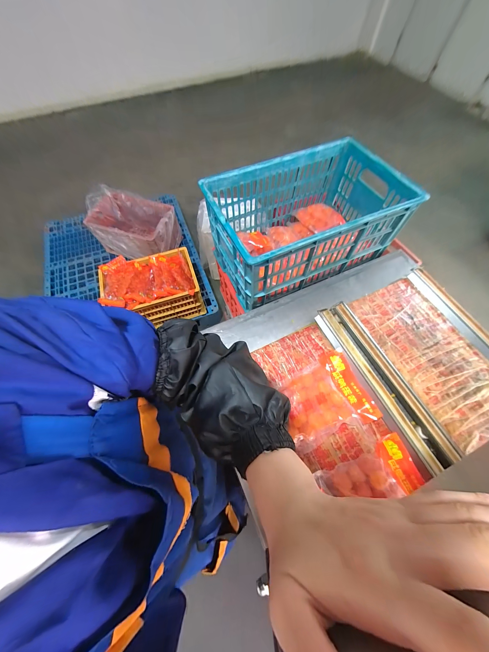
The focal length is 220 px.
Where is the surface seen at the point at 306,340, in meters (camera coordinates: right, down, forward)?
(0.145, 0.033, 0.506)

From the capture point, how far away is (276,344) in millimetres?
502

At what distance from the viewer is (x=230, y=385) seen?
0.211m

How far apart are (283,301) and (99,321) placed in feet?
1.442

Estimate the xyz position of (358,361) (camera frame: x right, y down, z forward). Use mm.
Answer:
(246, 77, 466)

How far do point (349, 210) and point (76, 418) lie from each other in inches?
33.48

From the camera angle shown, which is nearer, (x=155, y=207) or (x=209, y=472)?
(x=209, y=472)

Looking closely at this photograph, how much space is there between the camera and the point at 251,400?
8.05 inches

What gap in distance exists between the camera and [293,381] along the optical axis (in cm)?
45.3

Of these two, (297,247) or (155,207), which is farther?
(155,207)

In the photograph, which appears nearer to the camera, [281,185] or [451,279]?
[281,185]

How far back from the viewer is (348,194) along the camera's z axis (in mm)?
687

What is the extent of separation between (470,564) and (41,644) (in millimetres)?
229

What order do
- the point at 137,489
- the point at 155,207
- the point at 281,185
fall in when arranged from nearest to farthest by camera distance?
the point at 137,489 → the point at 281,185 → the point at 155,207

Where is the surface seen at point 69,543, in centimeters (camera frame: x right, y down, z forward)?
(-12.4, 15.5, 15.3)

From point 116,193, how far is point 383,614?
1.904 metres

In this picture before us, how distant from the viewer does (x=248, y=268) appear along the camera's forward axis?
0.486 metres

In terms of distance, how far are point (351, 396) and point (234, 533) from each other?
34.3 centimetres

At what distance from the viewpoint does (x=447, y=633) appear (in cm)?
6.8

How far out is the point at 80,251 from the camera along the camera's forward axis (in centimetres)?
156.2

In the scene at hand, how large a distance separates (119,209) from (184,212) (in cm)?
57.8

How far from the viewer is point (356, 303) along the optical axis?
54.5cm

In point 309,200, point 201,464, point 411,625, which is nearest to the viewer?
point 411,625
